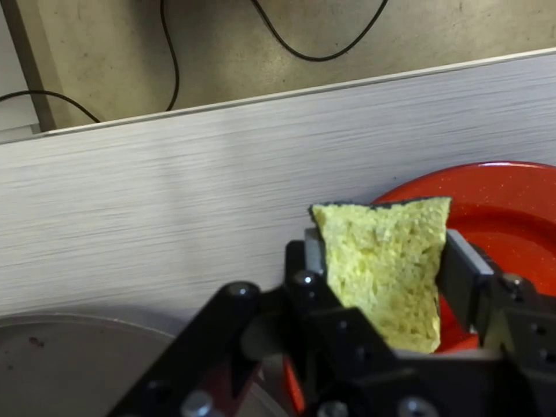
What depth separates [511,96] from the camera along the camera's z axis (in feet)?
0.824

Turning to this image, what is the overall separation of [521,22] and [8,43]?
1.270 meters

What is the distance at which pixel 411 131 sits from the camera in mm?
259

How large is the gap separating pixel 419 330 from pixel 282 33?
1069mm

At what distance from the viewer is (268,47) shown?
1.112 m

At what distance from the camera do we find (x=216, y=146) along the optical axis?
26.6cm

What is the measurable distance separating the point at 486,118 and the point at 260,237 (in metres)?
0.161

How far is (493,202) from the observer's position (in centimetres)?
24.9

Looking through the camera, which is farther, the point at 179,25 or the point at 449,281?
the point at 179,25

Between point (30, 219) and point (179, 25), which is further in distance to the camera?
point (179, 25)

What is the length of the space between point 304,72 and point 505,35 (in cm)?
53.3

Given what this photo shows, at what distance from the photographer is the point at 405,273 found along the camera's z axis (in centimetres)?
15.6

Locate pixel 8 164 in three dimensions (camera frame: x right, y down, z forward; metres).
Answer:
(-0.167, -0.027, 0.274)

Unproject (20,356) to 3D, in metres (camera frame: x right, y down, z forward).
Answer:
(-0.184, 0.106, 0.315)

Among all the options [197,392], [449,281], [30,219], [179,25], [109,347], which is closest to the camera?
[197,392]

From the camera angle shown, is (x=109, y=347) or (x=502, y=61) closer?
(x=502, y=61)

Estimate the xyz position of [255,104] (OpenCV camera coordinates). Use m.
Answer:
(-0.013, -0.063, 0.258)

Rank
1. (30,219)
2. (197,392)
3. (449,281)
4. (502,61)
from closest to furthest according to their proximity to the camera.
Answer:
(197,392), (449,281), (502,61), (30,219)

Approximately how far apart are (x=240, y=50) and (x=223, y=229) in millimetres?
938

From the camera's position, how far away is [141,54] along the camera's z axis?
3.669 ft

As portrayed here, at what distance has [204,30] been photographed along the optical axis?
1101mm

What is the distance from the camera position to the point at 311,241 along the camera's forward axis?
0.154m
